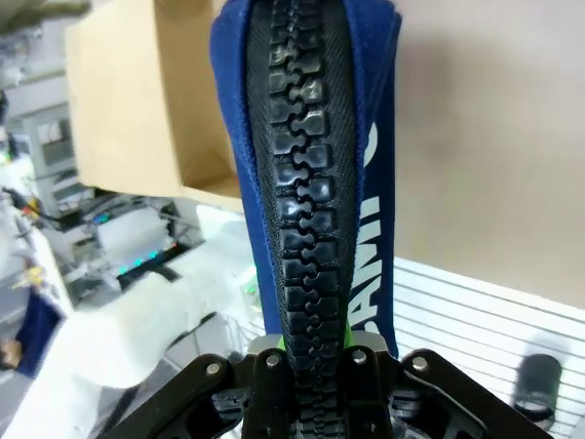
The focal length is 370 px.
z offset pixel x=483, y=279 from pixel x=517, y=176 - 5.3 centimetres
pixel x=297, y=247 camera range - 8.5 centimetres
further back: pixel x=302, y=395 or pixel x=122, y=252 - Pixel x=122, y=252
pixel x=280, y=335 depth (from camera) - 12.5 centimetres
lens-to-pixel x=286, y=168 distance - 7.9 centimetres
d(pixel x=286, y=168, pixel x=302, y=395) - 6.8 centimetres
